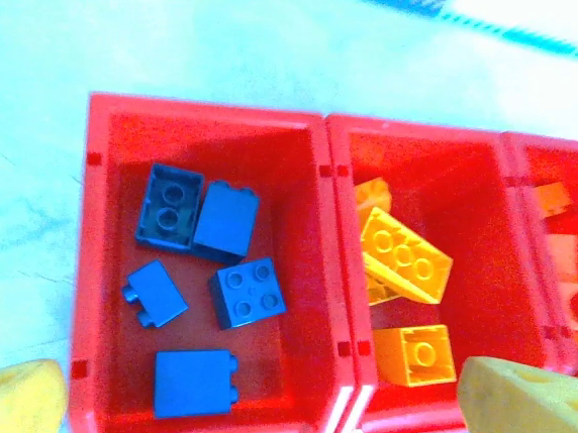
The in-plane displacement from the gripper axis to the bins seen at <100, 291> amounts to 6.6 cm left and 2.2 cm down.
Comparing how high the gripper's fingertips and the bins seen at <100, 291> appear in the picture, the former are lower.
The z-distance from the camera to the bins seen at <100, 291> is 16.4 cm.
